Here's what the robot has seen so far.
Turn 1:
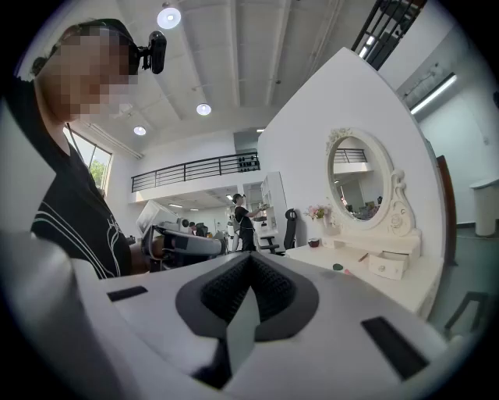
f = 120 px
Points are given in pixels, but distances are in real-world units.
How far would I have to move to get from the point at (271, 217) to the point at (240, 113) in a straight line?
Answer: 4.28 m
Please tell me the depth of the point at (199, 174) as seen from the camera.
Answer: 4.07 m
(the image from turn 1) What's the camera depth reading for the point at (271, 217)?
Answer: 2.41 m
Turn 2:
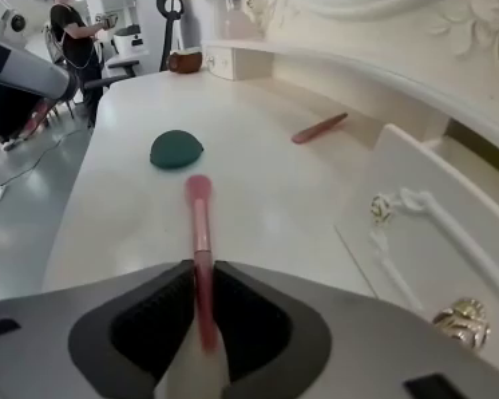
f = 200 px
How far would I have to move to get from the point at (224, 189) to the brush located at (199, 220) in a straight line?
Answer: 0.04 m
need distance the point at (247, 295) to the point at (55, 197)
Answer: 1.76 m
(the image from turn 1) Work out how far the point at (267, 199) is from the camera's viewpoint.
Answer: 2.47 m
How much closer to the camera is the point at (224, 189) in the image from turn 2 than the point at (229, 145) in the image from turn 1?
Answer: 4.07 m
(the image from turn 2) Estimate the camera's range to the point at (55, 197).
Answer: 1.10 m
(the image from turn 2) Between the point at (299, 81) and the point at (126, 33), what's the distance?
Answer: 2.79 m
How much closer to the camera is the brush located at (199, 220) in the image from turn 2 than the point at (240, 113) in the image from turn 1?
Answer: 4.06 m
